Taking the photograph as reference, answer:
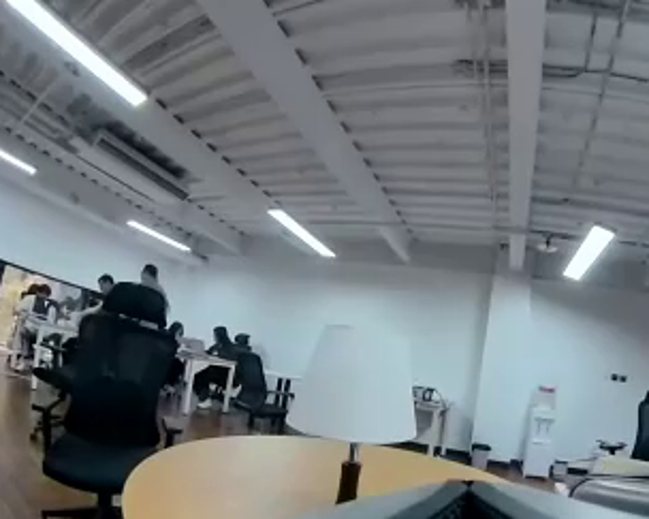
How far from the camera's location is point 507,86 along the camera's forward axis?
6.175 ft

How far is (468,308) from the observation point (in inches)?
158.89

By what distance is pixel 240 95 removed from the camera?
295.1cm

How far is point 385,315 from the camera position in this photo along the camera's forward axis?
4582mm

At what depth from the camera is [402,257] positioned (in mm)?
4610

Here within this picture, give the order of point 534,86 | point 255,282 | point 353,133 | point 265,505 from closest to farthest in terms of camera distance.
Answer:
1. point 265,505
2. point 534,86
3. point 353,133
4. point 255,282

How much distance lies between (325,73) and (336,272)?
320.1cm

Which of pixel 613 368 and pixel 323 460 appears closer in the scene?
pixel 323 460

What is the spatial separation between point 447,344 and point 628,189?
116.13 inches

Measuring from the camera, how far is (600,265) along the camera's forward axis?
3240 millimetres

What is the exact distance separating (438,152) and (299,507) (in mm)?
2917

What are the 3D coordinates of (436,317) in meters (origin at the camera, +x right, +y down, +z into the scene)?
(1.502, 0.781, 4.213)

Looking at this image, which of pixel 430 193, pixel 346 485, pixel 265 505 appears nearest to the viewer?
pixel 346 485

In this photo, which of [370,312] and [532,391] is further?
[370,312]

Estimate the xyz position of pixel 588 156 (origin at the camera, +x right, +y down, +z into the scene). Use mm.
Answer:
(2024, -968, 2020)

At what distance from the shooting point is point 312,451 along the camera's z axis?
97.3 centimetres

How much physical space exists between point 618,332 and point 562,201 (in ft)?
6.68

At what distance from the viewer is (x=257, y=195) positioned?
4623 mm

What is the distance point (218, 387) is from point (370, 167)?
380.8 cm

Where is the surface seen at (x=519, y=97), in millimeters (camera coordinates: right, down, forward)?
(998, -979, 1535)

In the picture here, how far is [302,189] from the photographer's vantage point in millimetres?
4335

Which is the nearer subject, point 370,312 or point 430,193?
point 430,193

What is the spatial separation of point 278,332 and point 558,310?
4.25m
